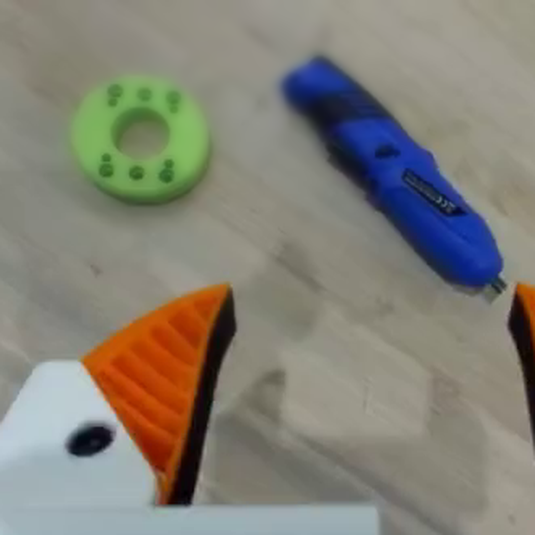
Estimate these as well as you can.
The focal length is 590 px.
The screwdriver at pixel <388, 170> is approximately 0.054 metres in width.
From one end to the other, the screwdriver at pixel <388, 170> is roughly 0.217 metres.
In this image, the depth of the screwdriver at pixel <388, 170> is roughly 0.405 metres.
